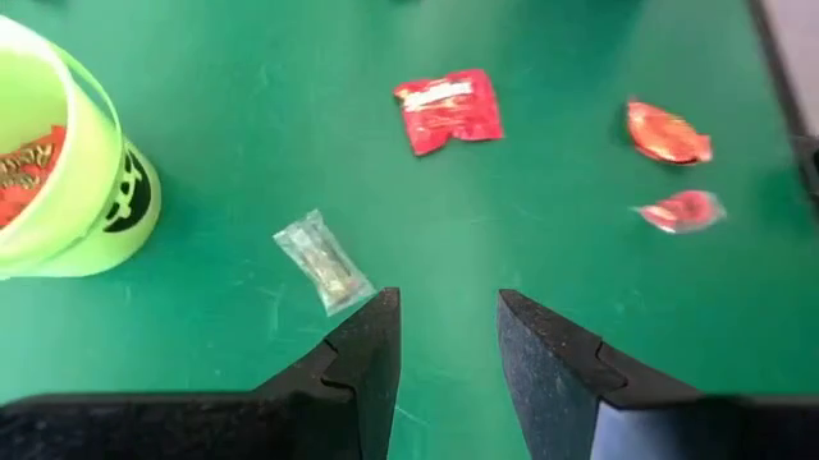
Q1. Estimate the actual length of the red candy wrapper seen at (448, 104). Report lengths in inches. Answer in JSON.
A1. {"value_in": 3.2}

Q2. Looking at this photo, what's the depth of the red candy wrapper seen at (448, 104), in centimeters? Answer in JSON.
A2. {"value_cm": 34.0}

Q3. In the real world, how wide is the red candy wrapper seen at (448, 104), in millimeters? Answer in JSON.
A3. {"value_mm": 51}

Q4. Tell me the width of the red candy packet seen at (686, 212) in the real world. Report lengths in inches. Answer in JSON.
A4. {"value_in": 1.2}

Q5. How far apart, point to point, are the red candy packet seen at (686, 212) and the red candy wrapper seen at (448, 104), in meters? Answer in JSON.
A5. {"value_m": 0.211}

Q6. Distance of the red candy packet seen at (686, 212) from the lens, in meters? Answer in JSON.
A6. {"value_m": 0.330}

